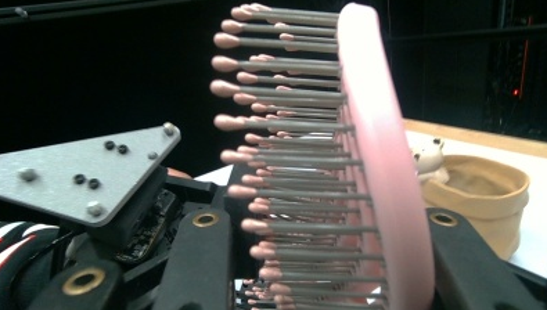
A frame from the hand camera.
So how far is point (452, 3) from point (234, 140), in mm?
1076 millimetres.

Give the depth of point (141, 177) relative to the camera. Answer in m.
0.15 metres.

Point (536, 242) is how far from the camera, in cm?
25 centimetres.

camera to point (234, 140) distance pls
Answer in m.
1.25 metres.

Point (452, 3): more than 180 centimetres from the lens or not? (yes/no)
No.

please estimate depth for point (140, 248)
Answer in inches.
6 inches.

